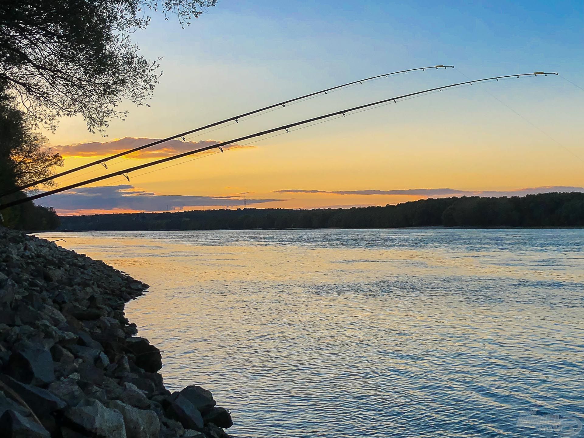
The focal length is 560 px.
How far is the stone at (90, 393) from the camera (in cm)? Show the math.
Edge pixels: (77, 383), (106, 398)
Real size ≈ 34.3 cm
Apparent size = √((106 - 77)² + (398 - 383)²) = 33 px
Distance from the camera = focal length · real size / apparent size = 560 · 34.3 / 33 = 582.1 cm
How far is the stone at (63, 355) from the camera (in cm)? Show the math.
Edge pixels: (50, 348), (74, 362)
Real size ≈ 33.0 cm
Apparent size = √((74 - 50)² + (362 - 348)²) = 28 px
Distance from the camera = focal length · real size / apparent size = 560 · 33.0 / 28 = 660.0 cm
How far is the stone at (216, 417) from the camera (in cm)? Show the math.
Edge pixels: (203, 415), (233, 423)
Real size ≈ 40.2 cm
Apparent size = √((233 - 203)² + (423 - 415)²) = 31 px
Distance from the camera = focal length · real size / apparent size = 560 · 40.2 / 31 = 726.2 cm
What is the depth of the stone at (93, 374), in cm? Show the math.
Edge pixels: (78, 369), (104, 377)
Real size ≈ 33.2 cm
Apparent size = √((104 - 78)² + (377 - 369)²) = 27 px
Distance from the camera = focal length · real size / apparent size = 560 · 33.2 / 27 = 688.6 cm
